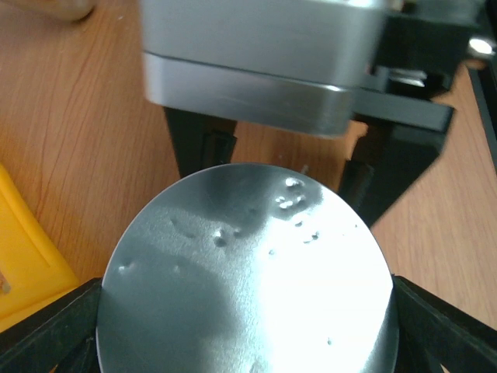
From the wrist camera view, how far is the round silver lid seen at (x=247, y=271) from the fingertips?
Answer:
That's about 1.1 centimetres.
